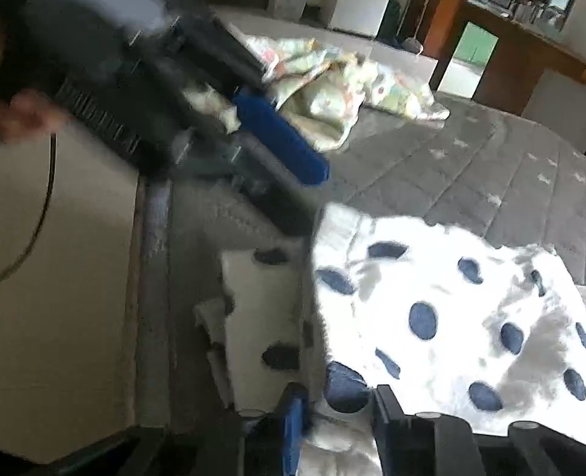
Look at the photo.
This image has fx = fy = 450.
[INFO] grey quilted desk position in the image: x=506, y=165
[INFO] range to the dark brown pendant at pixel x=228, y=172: No dark brown pendant visible
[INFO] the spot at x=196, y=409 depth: 0.201 m
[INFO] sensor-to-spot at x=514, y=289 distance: 0.264 m
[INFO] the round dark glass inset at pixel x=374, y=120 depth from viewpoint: Not in this picture
